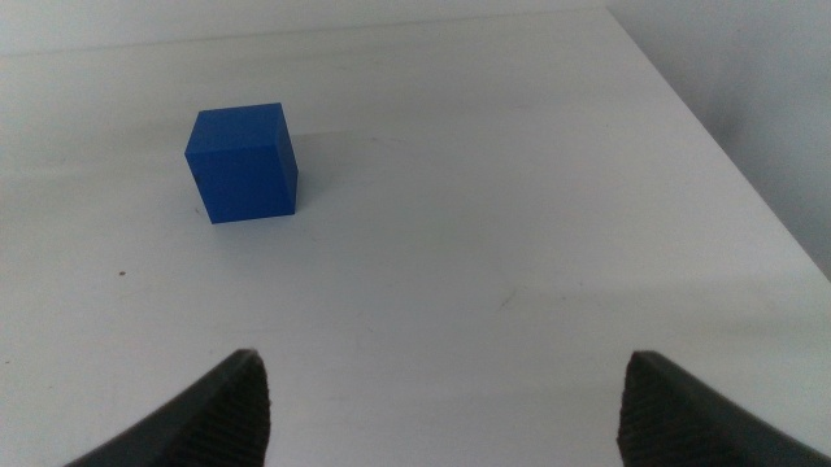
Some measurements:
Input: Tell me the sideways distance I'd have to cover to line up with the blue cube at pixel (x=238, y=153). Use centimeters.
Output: left 11.0
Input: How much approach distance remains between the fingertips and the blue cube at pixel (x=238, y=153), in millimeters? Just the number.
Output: 233
